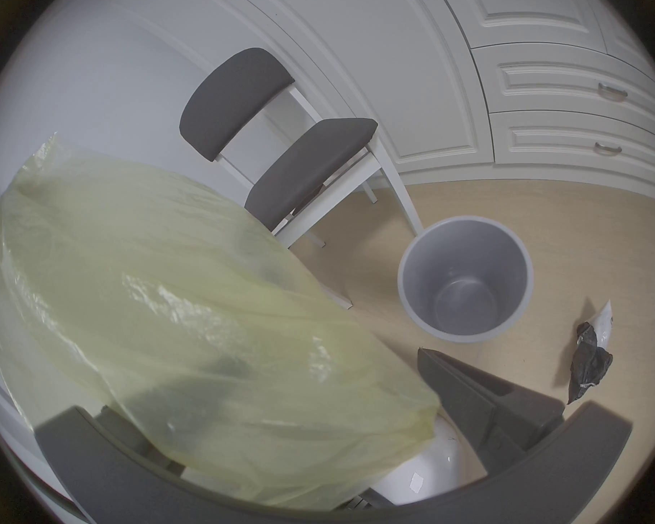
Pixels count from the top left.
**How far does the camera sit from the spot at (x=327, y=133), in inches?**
The spot at (x=327, y=133) sits about 14.9 inches away.

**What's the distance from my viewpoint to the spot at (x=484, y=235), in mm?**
The spot at (x=484, y=235) sits about 289 millimeters away.

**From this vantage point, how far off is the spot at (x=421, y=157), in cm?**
I'd estimate 57.9 centimeters.

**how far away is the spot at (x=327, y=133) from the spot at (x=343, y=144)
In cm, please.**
That's roughly 12.9 centimeters.

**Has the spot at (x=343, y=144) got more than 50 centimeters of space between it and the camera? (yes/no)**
no

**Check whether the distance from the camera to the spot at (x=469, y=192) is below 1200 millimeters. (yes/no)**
yes

